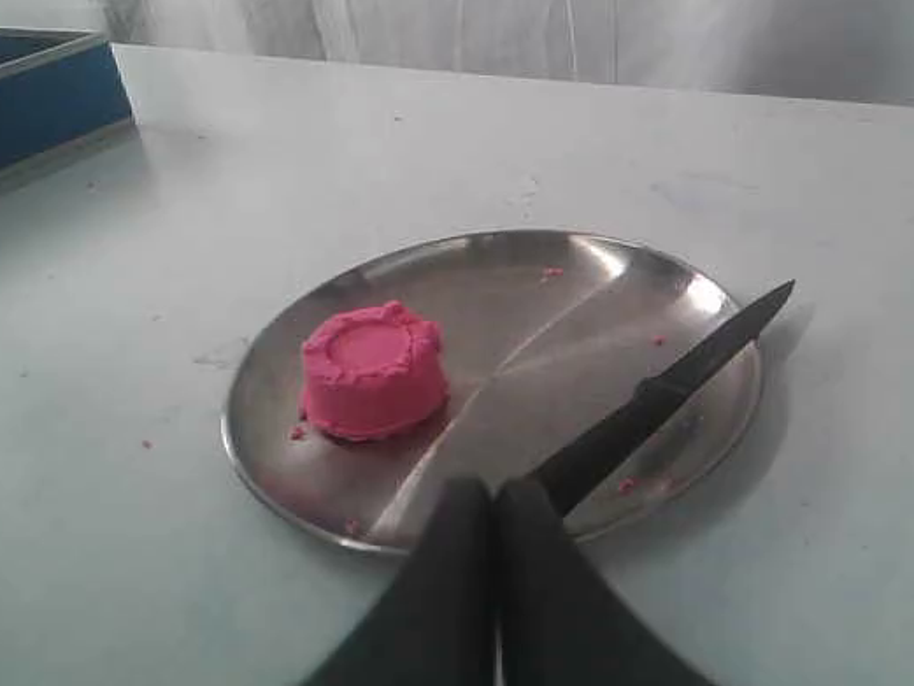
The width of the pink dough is 68 mm.
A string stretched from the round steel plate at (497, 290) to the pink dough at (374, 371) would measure 140 mm.
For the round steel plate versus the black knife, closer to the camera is the black knife.
